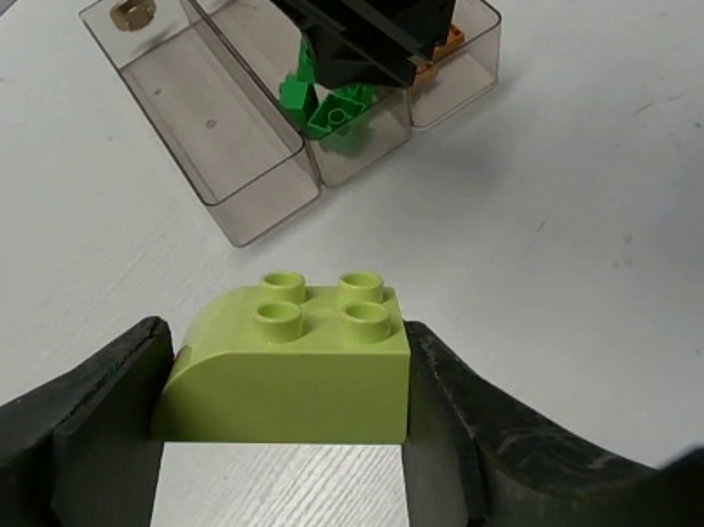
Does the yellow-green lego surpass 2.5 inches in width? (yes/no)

No.

